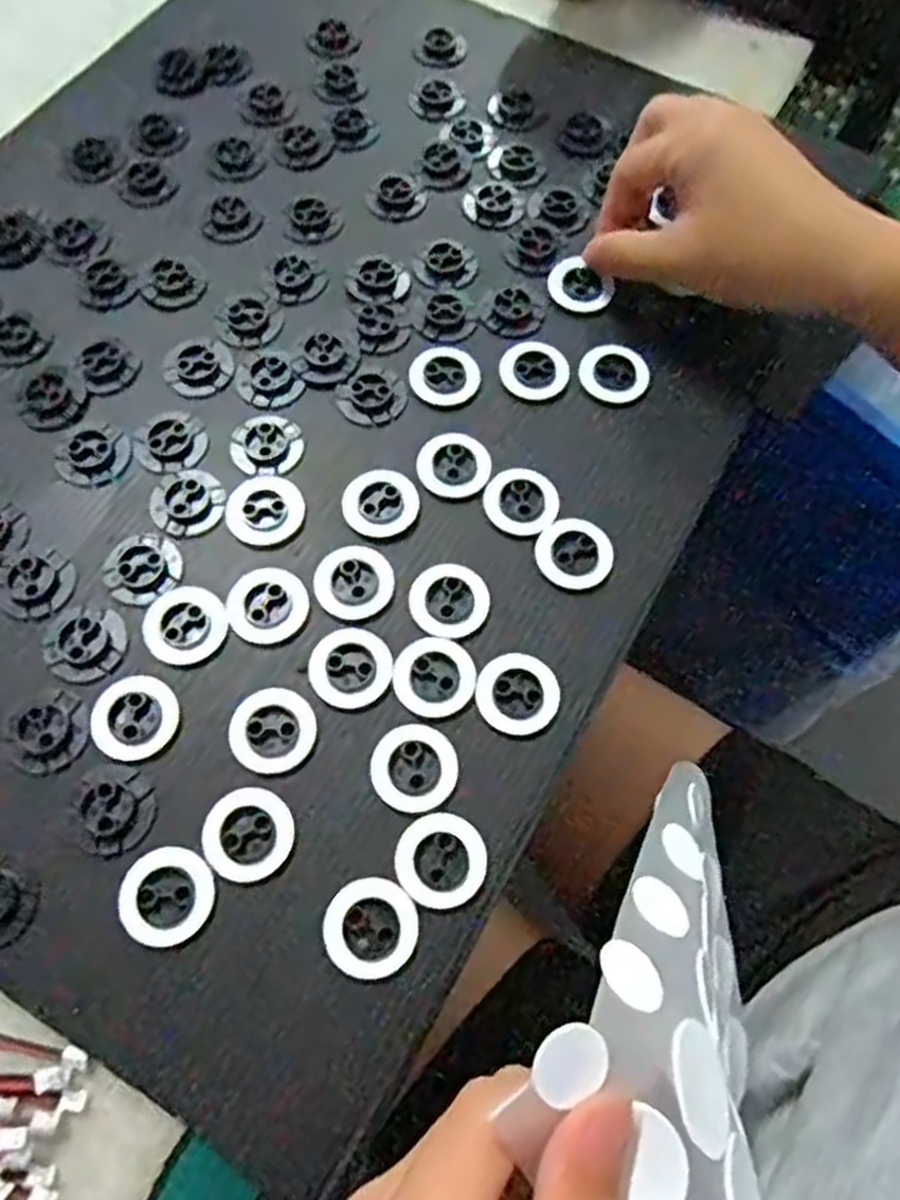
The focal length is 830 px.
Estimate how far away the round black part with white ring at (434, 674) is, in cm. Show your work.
Edge pixels: (392, 677), (477, 677)
True span ≈ 2.9 cm
Apparent span = 477 − 392 = 85 px
Depth = focal length × true span / apparent span = 830 × 2.9 / 85 = 28.3 cm
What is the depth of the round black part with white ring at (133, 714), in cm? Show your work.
Edge pixels: (89, 719), (180, 719)
True span ≈ 3.0 cm
Apparent span = 180 − 89 = 91 px
Depth = focal length × true span / apparent span = 830 × 3.0 / 91 = 27.4 cm
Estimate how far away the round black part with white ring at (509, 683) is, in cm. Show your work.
Edge pixels: (474, 695), (561, 695)
True span ≈ 3.0 cm
Apparent span = 561 − 474 = 87 px
Depth = focal length × true span / apparent span = 830 × 3.0 / 87 = 28.6 cm
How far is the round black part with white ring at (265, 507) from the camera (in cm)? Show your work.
Edge pixels: (224, 512), (305, 512)
True span ≈ 3.0 cm
Apparent span = 305 − 224 = 81 px
Depth = focal length × true span / apparent span = 830 × 3.0 / 81 = 30.7 cm
